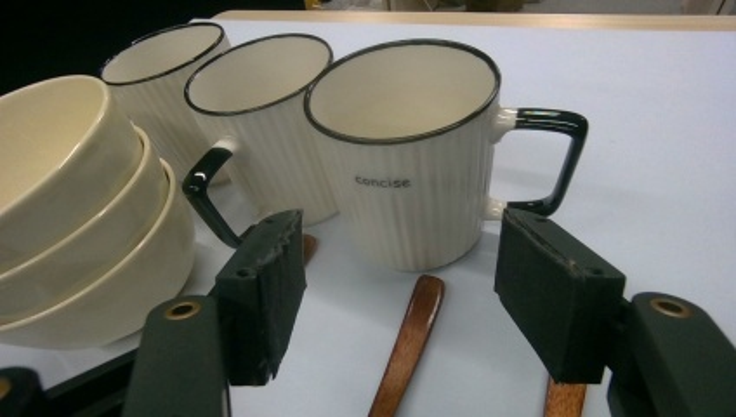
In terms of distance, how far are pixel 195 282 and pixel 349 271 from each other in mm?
99

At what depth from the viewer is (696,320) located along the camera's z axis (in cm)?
6.1

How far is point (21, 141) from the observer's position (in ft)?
0.697

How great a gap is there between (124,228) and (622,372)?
7.45 inches

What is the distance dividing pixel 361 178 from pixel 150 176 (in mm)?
108

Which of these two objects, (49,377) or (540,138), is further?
(540,138)

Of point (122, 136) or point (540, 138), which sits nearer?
point (122, 136)

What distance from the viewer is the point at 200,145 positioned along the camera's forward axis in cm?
26.7

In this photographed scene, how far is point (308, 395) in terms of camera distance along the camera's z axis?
180mm

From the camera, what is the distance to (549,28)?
380 mm

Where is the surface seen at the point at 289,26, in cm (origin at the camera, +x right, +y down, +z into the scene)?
(-10.5, -24.7, 50.5)

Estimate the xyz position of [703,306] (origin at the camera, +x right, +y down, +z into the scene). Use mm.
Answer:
(158, 45, 176)

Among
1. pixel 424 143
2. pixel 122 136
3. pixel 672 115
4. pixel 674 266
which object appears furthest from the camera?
pixel 672 115

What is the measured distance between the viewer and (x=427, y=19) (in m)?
0.493

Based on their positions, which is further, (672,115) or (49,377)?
(672,115)

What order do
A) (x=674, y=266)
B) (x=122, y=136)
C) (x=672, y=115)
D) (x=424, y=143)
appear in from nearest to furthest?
(x=424, y=143)
(x=122, y=136)
(x=674, y=266)
(x=672, y=115)

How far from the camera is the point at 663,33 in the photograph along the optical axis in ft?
1.103

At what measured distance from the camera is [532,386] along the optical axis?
0.544ft

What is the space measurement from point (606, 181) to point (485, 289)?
0.369 feet

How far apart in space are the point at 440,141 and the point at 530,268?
0.244 ft

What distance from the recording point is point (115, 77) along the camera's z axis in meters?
0.264

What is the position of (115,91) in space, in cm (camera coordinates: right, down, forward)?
(-16.1, -7.6, 23.8)

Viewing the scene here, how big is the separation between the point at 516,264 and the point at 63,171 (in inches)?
6.44
